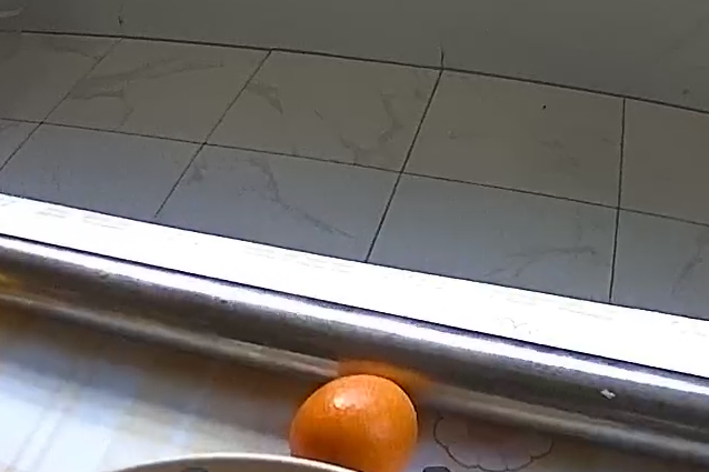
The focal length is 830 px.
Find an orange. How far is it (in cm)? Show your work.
Pixel: (360, 423)
Edges: (300, 405), (417, 438)
Size in pixels = √((417 - 300)² + (438 - 405)²) = 122 px
True size ≈ 3.5 cm
Depth = focal length × true size / size in pixels = 830 × 3.5 / 122 = 23.8 cm
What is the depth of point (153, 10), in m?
1.394
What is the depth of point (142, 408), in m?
0.273
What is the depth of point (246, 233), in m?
1.064
